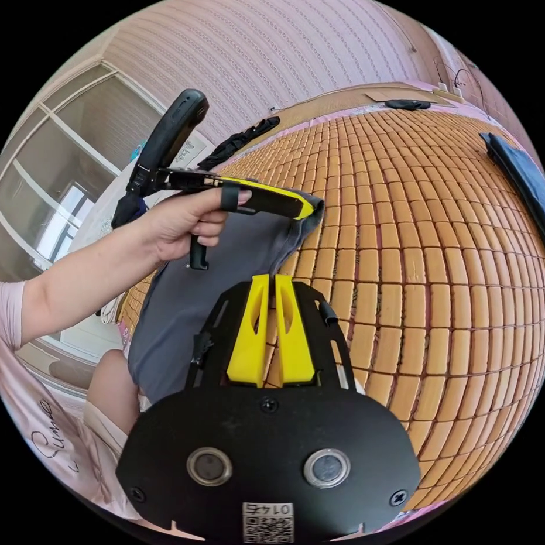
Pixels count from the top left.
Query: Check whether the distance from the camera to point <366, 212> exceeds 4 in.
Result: yes
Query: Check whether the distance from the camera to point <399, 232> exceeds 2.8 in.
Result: yes
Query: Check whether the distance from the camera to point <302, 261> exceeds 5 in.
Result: yes
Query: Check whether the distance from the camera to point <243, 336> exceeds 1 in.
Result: yes
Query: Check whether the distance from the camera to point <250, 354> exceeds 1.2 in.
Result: yes
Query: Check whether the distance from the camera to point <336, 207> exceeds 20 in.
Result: no
